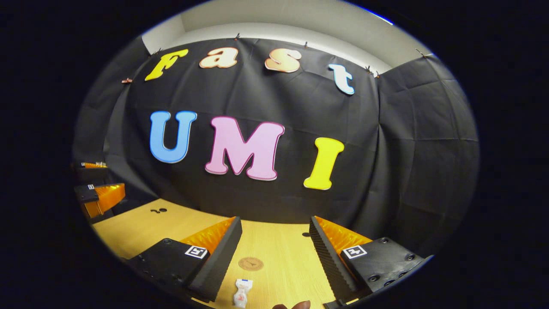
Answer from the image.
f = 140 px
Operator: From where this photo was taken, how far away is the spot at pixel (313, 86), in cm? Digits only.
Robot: 52.9
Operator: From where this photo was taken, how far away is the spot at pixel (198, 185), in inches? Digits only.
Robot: 25.0
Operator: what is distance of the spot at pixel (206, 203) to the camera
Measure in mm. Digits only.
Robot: 660
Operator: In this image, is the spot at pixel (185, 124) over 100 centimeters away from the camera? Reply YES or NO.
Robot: NO.
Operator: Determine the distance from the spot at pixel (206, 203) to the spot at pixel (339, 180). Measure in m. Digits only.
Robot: 0.735
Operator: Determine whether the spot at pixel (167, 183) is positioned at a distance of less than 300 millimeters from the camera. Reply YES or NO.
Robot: NO.
